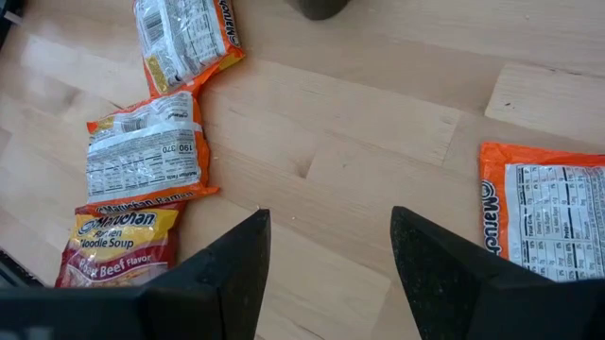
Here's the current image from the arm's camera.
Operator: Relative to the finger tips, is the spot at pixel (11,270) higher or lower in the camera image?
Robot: Lower.
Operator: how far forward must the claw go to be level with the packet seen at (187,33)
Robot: Approximately 0.231 meters.
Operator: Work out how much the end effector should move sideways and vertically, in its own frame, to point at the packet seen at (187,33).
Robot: 0.125 meters left; 0.074 meters up.
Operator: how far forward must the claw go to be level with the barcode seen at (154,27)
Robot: Approximately 0.248 meters.
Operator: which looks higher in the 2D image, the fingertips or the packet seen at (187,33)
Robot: The packet seen at (187,33).
